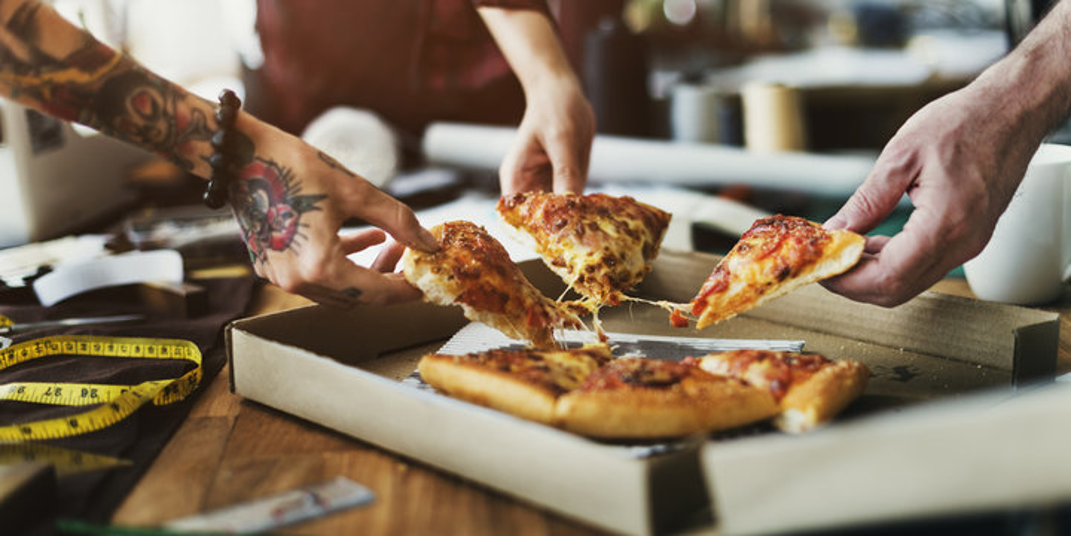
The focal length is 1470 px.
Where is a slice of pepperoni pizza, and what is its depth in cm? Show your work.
Pixel: (659, 402)
Edge pixels: (558, 402), (775, 402)
Size in pixels = 775 - 558 = 217 px
True size ~ 12.3 cm
Distance = focal length * true size / size in pixels = 1470 * 12.3 / 217 = 83.3 cm
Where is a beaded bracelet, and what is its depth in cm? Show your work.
Pixel: (223, 151)
Edge pixels: (216, 207), (229, 90)
Size in pixels = sqrt((229 - 216)**2 + (207 - 90)**2) = 118 px
True size ~ 7.5 cm
Distance = focal length * true size / size in pixels = 1470 * 7.5 / 118 = 93.4 cm
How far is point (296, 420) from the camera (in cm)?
90.5
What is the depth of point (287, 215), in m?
0.92
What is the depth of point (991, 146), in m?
0.93
